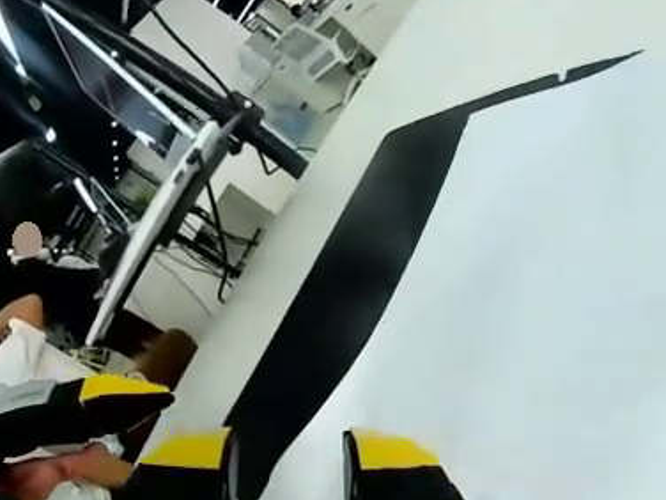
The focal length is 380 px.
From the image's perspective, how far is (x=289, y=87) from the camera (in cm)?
336.4

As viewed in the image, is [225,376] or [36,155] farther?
[36,155]

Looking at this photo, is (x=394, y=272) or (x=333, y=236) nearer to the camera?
(x=394, y=272)

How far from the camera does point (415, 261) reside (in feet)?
0.69

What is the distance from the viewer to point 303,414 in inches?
7.86

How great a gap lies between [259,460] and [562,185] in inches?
8.85

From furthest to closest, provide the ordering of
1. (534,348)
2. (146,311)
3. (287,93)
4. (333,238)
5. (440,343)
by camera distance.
(287,93), (146,311), (333,238), (440,343), (534,348)

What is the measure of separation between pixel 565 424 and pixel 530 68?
237 millimetres

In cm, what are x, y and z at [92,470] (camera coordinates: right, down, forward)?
(-13.4, 12.7, 15.5)

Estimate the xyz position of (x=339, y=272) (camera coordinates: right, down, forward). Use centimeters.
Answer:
(0.5, 1.6, 26.9)

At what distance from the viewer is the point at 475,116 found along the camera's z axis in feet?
0.80

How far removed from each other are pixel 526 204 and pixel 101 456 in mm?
267

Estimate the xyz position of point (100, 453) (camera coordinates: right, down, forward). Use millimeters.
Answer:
(-132, 118, 163)

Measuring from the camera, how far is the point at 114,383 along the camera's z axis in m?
0.15

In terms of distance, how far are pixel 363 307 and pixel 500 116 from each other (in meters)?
0.15

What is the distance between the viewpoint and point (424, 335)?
0.17 meters

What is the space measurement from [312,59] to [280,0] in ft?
8.10

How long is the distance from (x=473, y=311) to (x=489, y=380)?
0.116 ft

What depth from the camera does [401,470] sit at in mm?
80

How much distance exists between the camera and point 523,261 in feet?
0.48

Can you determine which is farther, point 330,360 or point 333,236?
point 333,236

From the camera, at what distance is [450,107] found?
11.13 inches

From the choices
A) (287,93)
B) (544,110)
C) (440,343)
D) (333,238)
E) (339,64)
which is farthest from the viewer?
(287,93)
